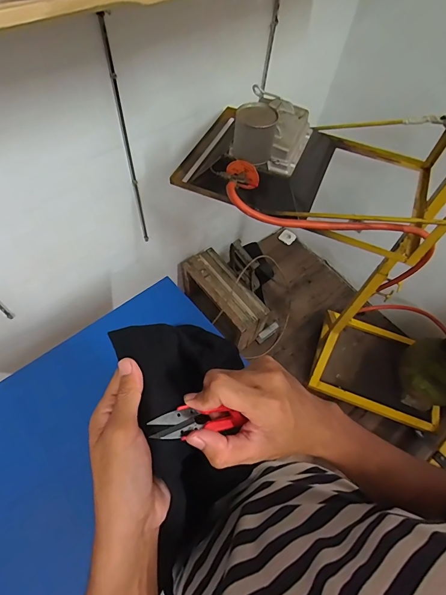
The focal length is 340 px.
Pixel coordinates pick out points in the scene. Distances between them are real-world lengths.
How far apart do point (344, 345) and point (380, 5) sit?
1.259 metres

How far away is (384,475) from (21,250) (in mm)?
1016

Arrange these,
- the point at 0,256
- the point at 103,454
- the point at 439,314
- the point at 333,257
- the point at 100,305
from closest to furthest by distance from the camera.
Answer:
the point at 103,454 → the point at 0,256 → the point at 100,305 → the point at 439,314 → the point at 333,257

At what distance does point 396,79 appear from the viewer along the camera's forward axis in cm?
108.7

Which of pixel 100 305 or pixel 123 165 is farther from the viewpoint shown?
pixel 100 305

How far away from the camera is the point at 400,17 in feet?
3.177

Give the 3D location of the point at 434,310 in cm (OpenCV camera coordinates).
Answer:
(96.2, 5.9, 153.3)

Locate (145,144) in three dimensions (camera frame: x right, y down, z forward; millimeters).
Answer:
(-227, -450, 994)

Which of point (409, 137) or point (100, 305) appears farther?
point (100, 305)

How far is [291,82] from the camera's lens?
1.464 meters

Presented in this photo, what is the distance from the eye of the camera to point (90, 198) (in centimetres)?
100.5

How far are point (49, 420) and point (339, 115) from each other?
1.508m

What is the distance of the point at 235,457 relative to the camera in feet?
0.834

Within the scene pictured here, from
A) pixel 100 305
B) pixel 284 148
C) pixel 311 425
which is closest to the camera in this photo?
pixel 311 425

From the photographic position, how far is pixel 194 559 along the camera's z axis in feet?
1.395

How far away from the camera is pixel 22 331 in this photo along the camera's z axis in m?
1.172

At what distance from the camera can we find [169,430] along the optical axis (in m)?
0.259

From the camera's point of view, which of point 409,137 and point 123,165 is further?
point 409,137

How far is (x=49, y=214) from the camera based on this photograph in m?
0.958

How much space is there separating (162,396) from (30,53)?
2.426ft

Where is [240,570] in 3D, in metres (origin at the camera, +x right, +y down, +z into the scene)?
(0.016, 0.263, 0.325)

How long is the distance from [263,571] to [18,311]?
1.062 m

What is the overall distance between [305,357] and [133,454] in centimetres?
147.9
